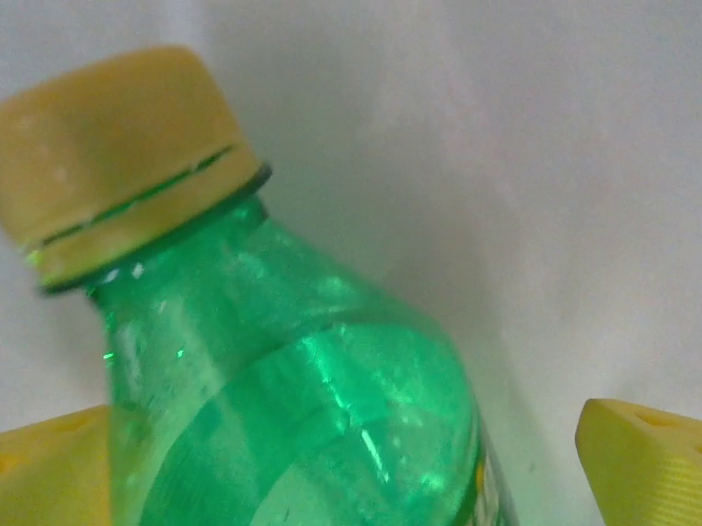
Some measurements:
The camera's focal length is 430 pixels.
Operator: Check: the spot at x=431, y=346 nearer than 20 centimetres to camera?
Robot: Yep
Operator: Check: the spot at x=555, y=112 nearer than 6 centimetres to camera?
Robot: Nope
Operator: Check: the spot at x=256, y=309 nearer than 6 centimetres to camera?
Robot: Nope
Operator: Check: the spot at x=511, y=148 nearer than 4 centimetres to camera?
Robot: Nope
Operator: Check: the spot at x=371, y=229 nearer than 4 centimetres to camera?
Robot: Nope
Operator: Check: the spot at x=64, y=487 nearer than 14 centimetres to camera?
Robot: Yep
